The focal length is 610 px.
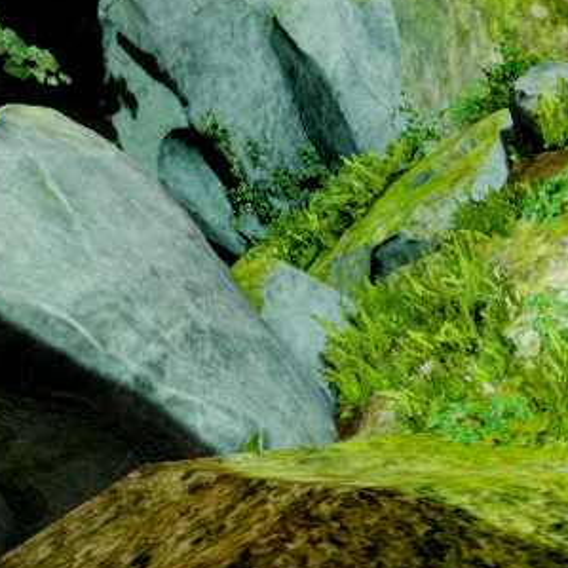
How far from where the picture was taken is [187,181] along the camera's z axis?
11007 millimetres

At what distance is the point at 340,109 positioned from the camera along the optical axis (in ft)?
28.5

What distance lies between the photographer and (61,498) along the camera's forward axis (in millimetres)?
2276

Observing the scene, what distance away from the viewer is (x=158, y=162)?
1077 cm

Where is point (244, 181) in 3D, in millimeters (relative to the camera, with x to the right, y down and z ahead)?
(-556, -1662, 10193)

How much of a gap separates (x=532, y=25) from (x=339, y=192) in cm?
358

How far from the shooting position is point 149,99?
413 inches

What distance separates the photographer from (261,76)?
9.33 meters

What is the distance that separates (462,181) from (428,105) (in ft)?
14.0

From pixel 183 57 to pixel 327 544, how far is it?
30.9 ft

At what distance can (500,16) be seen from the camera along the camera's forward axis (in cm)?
787

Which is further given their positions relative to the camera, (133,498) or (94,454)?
(94,454)

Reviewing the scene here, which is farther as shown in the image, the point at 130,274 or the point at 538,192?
the point at 538,192

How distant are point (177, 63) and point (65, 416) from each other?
8013 millimetres

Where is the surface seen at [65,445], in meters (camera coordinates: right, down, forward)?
(-0.80, 0.62, 2.51)

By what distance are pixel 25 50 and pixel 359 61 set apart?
4.40 m

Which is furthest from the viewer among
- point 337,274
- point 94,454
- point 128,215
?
point 337,274

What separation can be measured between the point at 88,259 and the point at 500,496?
2.07 meters

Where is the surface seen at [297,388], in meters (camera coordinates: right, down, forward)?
(0.10, 0.60, 3.52)

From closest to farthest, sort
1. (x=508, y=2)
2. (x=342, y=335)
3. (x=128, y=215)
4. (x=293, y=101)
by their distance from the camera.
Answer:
(x=128, y=215)
(x=342, y=335)
(x=508, y=2)
(x=293, y=101)

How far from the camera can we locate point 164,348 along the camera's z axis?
113 inches

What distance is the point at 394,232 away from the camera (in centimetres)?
518

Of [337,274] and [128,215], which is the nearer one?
[128,215]
